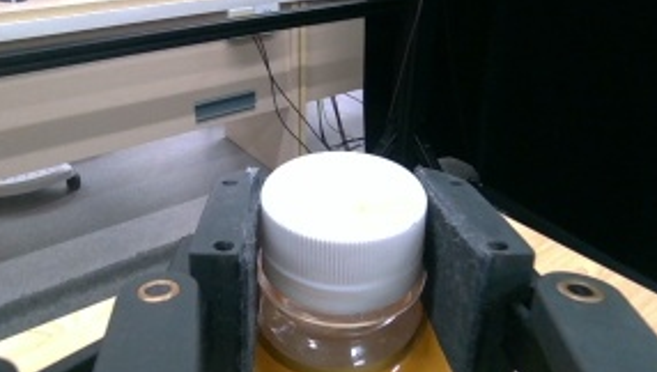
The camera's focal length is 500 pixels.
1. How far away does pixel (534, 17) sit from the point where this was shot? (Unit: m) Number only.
1.40
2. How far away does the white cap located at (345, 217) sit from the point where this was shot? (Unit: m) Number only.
0.09
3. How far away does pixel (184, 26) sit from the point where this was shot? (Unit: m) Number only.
1.08
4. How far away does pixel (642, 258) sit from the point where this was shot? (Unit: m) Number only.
1.39
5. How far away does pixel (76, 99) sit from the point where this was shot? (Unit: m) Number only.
1.30
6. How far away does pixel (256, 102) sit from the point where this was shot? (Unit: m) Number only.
1.63
